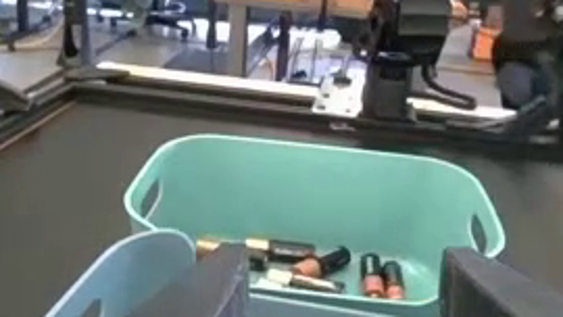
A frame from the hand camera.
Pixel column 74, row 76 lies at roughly 85.5 cm from the camera.
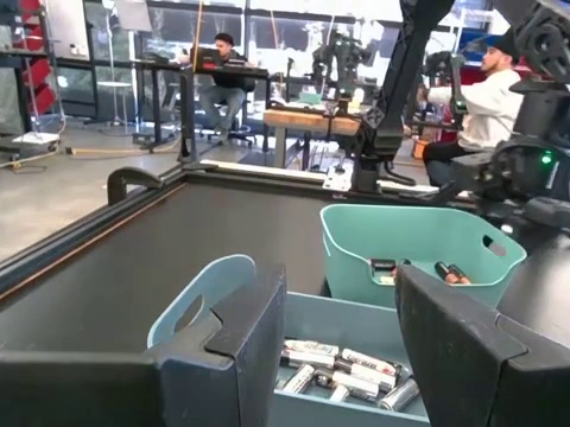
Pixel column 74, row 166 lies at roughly 349.8 cm from the camera.
